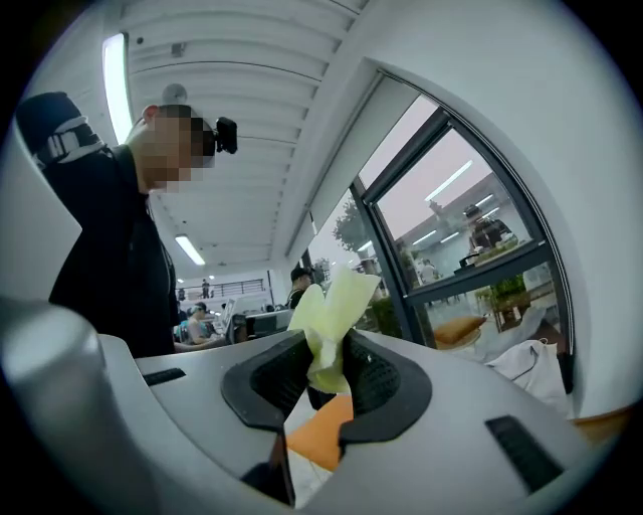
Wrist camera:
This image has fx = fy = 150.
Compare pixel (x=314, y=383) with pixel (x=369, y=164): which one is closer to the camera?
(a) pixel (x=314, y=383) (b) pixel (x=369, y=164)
(a)
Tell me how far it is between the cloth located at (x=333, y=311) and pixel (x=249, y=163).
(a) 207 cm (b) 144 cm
(a)
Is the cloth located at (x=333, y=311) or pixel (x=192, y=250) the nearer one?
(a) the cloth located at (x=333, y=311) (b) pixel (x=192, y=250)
(a)
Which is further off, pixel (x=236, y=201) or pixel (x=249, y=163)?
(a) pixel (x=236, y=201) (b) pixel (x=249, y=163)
(a)
